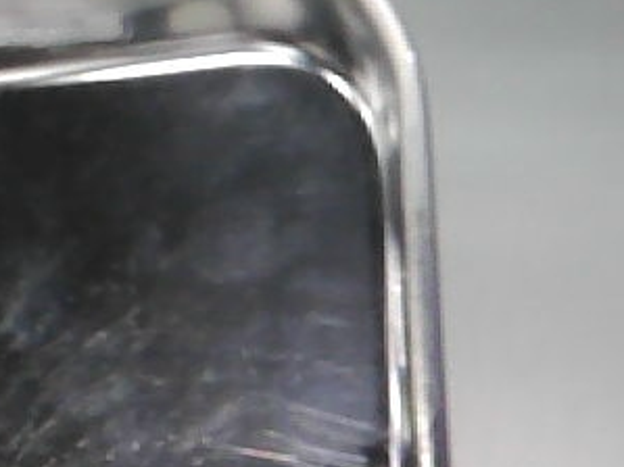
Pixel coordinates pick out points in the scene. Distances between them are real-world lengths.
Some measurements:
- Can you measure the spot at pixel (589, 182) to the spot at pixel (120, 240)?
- 102.6 cm.
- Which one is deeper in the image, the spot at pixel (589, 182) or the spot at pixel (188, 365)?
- The spot at pixel (589, 182).
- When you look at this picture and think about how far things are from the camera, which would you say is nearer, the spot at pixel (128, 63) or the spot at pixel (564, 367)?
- The spot at pixel (128, 63).
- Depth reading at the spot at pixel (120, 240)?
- 17.0 cm.
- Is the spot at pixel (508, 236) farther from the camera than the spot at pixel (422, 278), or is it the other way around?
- The spot at pixel (508, 236).
